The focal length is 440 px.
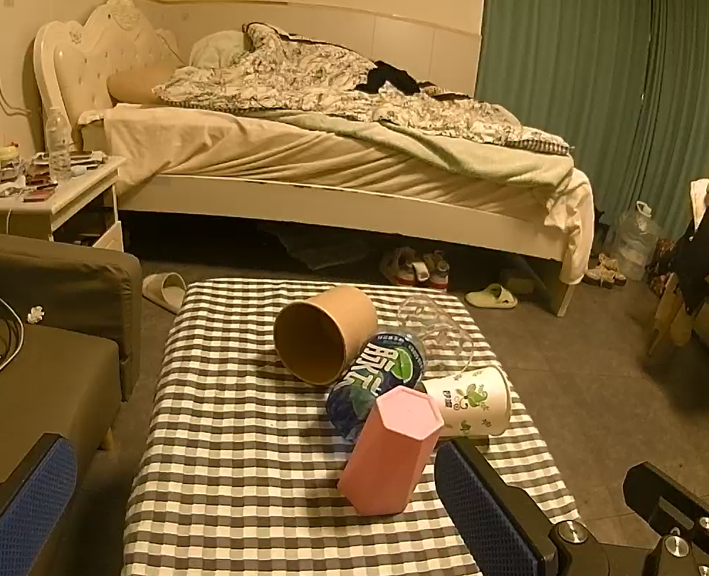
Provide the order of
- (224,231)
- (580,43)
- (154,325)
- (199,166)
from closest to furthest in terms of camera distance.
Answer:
(154,325)
(199,166)
(224,231)
(580,43)

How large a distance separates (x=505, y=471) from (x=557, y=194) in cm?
137.7

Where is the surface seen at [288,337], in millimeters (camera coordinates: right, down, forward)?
(-69, 52, 453)

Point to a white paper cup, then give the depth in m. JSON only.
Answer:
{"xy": [470, 401], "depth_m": 0.383}

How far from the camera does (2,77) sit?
0.917 meters

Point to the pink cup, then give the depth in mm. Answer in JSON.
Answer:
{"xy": [386, 451], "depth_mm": 292}

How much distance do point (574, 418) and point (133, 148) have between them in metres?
1.705

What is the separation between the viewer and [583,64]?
2.700 m

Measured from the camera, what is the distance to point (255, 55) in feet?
5.289

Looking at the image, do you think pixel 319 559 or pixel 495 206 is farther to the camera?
pixel 495 206

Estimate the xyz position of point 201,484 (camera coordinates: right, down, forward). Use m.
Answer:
(-0.117, 0.157, 0.309)

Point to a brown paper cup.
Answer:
(324, 332)

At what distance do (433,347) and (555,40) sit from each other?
10.371ft

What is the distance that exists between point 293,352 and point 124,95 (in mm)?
1518

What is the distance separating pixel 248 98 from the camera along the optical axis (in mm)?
1386

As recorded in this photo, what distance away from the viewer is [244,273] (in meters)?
1.624

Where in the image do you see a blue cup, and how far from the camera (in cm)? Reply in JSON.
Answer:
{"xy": [374, 383], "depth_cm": 36.1}

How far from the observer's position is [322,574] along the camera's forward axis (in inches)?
10.57

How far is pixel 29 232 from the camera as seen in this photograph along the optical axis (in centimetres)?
83.5

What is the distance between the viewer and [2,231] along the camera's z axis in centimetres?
80.9

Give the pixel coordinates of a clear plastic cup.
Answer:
(435, 321)

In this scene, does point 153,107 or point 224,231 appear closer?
point 153,107
